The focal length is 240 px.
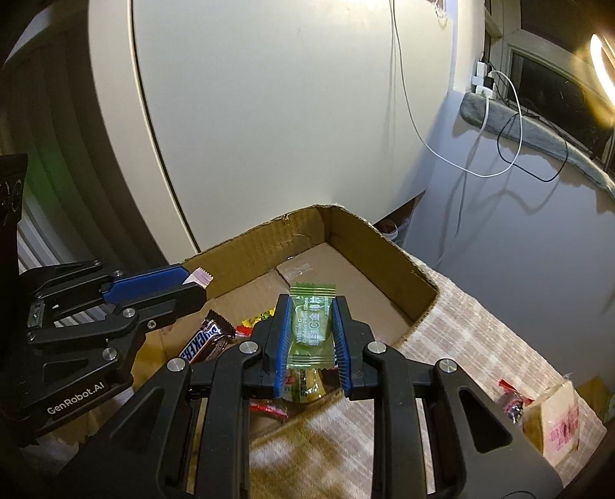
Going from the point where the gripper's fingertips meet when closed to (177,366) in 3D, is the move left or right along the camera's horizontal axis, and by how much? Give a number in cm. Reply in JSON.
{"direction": "left", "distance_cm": 4.5}

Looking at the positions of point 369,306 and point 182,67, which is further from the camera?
point 369,306

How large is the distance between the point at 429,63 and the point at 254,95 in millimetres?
386

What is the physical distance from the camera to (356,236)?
0.844 ft

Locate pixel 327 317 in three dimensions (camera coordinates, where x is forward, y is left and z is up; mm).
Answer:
(117, -10, -39)

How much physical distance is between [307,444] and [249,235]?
8.21 inches

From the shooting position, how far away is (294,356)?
4.30 inches

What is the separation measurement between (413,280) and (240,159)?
0.217 m

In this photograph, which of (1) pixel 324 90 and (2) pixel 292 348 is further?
(1) pixel 324 90

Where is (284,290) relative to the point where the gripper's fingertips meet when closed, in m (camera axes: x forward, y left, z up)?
(0.126, 0.027, -0.016)

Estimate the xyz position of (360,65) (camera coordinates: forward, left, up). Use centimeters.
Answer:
(25.5, -7.3, 24.6)

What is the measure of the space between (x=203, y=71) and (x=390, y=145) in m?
0.352

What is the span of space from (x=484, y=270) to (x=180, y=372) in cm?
76.2

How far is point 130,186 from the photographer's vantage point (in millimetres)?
168

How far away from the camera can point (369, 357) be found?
74mm

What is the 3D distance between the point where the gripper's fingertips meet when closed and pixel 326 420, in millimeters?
119

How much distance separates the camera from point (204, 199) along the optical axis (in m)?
0.240

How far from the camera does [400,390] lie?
2.22 inches

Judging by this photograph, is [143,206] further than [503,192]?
No

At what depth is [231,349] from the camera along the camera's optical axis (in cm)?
7.5

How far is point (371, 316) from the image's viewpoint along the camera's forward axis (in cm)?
22.7

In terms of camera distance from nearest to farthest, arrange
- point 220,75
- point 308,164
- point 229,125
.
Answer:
1. point 220,75
2. point 229,125
3. point 308,164

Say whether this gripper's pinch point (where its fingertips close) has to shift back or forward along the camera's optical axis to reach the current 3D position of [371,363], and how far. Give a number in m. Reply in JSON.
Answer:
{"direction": "back", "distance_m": 0.056}

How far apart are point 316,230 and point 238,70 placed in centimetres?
20.2

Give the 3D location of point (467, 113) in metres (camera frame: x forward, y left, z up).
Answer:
(0.407, -0.381, 0.309)

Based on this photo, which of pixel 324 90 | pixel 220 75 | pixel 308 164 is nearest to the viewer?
pixel 220 75

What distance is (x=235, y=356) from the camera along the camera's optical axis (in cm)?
7.2
